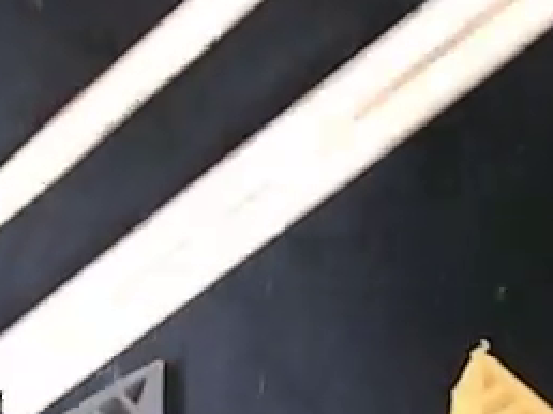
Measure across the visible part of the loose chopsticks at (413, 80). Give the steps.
Actual size ~ 1.4 cm
Edge pixels: (381, 37), (438, 112)
Size in the image = sqrt((438 - 381)**2 + (112 - 37)**2) = 94 px
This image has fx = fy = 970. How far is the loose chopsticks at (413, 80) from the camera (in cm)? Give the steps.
Distance = focal length * actual size / size in the image = 970 * 1.4 / 94 = 14.4 cm
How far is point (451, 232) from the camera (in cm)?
14.5
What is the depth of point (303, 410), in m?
0.159
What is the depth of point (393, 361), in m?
0.154
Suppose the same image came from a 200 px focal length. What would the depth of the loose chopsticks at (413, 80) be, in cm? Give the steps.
Distance = focal length * actual size / size in the image = 200 * 1.4 / 94 = 3.0 cm
